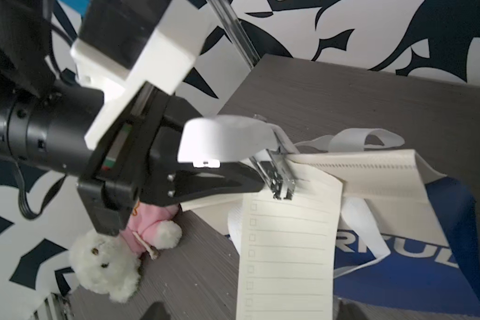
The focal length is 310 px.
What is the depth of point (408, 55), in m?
0.532
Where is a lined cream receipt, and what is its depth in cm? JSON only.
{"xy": [289, 230], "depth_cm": 22.1}
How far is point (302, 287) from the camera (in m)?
0.220
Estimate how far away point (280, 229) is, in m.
0.223
